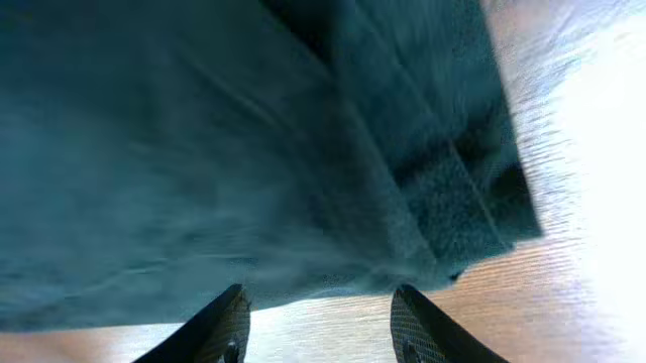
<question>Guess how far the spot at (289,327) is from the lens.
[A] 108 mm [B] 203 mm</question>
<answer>[B] 203 mm</answer>
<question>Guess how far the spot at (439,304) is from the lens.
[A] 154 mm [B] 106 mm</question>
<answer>[A] 154 mm</answer>
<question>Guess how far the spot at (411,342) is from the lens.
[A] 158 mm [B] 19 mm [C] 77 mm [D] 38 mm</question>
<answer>[C] 77 mm</answer>
